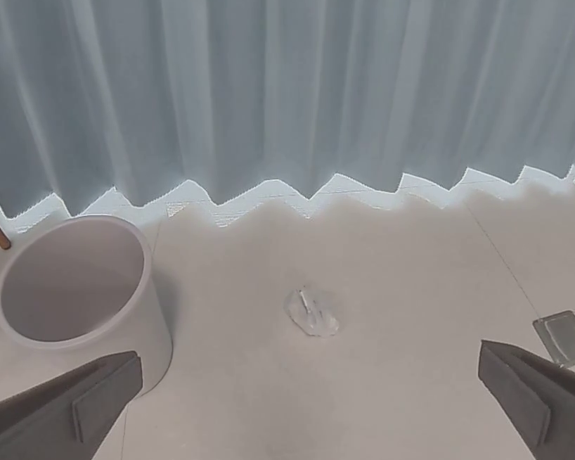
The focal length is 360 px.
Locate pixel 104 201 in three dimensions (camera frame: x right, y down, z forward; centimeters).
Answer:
(-46.0, -6.2, 86.1)

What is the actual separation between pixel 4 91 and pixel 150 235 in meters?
0.467

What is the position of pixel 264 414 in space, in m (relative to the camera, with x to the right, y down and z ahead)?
(-0.037, 0.283, 0.535)

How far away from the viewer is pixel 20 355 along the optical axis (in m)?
0.582

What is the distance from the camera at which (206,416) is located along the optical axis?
532 mm

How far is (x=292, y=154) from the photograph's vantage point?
2.648 ft

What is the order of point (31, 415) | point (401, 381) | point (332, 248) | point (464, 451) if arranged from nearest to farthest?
point (31, 415), point (464, 451), point (401, 381), point (332, 248)

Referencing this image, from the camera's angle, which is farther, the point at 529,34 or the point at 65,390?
the point at 529,34

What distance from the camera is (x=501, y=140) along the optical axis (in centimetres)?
80.4

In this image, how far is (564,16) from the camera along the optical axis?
0.567m

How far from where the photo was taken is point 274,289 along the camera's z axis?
2.314ft

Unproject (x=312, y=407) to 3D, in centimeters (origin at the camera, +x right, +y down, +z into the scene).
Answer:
(3.6, 27.5, 54.1)

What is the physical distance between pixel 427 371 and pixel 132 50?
77.8 cm

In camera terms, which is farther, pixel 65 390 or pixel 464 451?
pixel 464 451

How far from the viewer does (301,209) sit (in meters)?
0.867

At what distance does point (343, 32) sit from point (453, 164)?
42.7 centimetres

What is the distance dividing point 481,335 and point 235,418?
1.458 feet

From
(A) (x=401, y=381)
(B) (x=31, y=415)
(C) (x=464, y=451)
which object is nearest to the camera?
(B) (x=31, y=415)

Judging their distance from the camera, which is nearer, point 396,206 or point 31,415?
point 31,415

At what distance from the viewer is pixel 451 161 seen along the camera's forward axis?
2.703 ft

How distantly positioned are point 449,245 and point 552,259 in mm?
247

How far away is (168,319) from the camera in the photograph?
65.5 cm

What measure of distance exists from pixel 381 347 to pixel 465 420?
183 mm
